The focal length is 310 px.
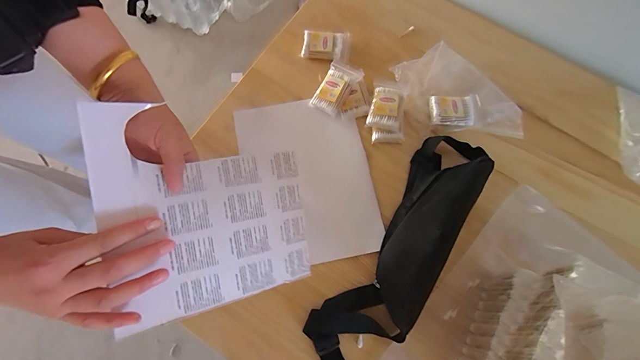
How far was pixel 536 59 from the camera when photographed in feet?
1.93

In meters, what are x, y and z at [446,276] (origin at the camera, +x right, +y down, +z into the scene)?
(0.203, 0.155, 0.496)

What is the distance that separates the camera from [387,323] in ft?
1.50

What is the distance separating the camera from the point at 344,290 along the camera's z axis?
49.1 cm

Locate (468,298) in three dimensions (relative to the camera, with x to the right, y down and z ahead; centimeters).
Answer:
(23.2, 18.5, 48.2)

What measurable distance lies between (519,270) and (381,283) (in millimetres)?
190

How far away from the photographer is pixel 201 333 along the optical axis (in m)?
0.46

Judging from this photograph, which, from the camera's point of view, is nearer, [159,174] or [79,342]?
[159,174]

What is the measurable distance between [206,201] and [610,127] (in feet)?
2.21

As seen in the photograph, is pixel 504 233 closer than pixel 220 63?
Yes

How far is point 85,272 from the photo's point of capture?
0.846 ft

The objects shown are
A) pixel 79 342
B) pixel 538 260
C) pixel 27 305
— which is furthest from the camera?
pixel 79 342

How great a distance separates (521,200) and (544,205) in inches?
1.47

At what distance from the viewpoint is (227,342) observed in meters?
0.47

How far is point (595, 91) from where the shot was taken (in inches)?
21.82

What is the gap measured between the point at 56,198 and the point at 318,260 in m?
0.54

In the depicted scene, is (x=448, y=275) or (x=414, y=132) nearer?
(x=448, y=275)

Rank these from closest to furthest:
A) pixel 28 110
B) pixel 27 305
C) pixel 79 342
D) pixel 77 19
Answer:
pixel 27 305
pixel 77 19
pixel 28 110
pixel 79 342

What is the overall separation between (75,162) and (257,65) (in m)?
0.41

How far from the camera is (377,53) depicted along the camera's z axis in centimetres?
61.7

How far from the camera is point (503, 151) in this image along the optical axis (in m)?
0.55

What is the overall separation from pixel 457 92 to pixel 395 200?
22.8 cm

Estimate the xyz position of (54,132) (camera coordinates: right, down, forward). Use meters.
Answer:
(-0.496, -0.088, 0.577)
